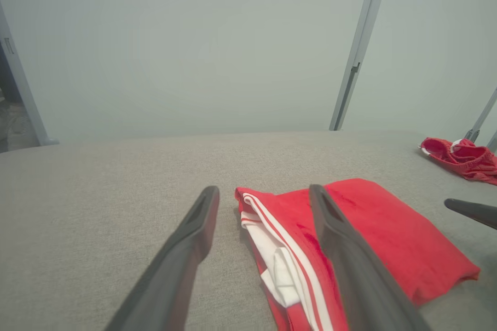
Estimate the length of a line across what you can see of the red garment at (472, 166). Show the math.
Actual span: about 6.8 cm
Endpoints: (466, 179), (483, 146)
Span in pixels = sqrt((483 - 466)^2 + (179 - 146)^2) = 37 px
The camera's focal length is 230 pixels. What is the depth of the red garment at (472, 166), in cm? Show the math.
Depth = focal length * actual span / span in pixels = 230 * 6.8 / 37 = 42.3 cm
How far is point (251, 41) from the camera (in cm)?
65.6
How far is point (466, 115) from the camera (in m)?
1.084
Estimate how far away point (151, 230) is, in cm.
23.8
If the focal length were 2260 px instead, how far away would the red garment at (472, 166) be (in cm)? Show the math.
Depth = focal length * actual span / span in pixels = 2260 * 6.8 / 37 = 415.4 cm
